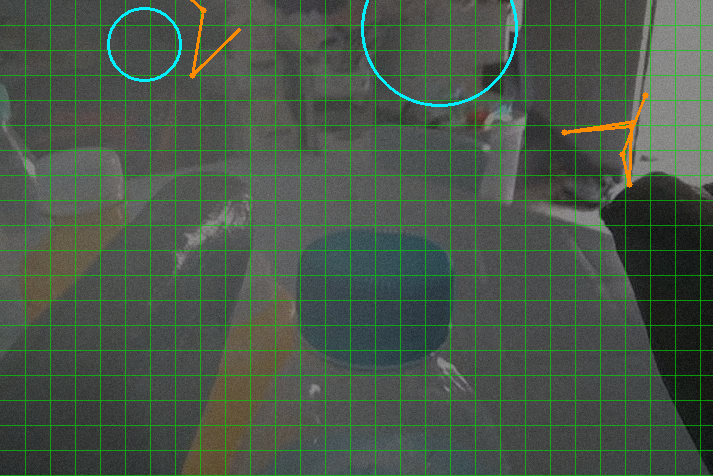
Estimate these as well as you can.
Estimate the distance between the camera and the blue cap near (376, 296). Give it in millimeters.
The blue cap near (376, 296) appears at a camera distance of 101 mm.

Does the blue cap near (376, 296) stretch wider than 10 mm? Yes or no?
Yes.

